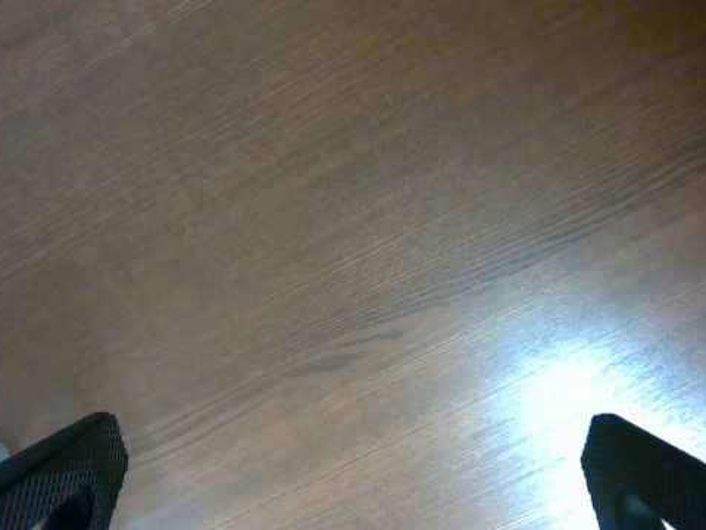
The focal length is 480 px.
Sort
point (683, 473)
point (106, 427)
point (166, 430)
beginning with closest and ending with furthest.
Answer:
point (683, 473), point (106, 427), point (166, 430)

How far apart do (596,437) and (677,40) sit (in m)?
0.376

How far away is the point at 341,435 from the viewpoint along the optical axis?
370 mm

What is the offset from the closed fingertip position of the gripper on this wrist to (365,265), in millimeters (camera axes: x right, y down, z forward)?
(10, -34, 262)

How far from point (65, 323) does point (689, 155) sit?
484 millimetres

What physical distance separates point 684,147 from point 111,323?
0.449m

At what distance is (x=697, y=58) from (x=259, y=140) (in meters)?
0.328

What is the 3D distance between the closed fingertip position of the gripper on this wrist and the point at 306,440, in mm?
295

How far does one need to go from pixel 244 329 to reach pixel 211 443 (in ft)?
0.310

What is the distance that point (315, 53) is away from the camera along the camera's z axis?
0.339m

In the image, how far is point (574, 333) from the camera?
36.8 centimetres

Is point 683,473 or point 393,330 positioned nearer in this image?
point 683,473

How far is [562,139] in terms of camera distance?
0.352 m

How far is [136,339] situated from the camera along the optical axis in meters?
0.356

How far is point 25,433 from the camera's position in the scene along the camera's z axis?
1.185 ft

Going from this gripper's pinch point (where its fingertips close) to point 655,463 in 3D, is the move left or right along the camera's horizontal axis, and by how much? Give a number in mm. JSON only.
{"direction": "right", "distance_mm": 48}

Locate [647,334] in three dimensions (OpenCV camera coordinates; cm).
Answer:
(23.0, 5.4, 37.0)

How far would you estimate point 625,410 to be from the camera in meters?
0.376

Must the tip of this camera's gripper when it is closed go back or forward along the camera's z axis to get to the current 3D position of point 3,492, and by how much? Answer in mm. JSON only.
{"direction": "back", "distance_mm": 31}

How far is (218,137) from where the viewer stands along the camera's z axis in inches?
13.49

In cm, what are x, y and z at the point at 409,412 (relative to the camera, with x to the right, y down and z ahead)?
(4.4, 11.4, 37.0)

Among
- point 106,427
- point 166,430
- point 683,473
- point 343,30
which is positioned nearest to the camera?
point 683,473

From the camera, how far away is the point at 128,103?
1.108 ft

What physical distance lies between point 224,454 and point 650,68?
0.432 meters

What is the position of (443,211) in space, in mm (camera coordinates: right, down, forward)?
(67, -40, 354)

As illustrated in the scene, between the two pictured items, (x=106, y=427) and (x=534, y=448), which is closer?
(x=106, y=427)

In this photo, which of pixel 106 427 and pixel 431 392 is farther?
pixel 431 392
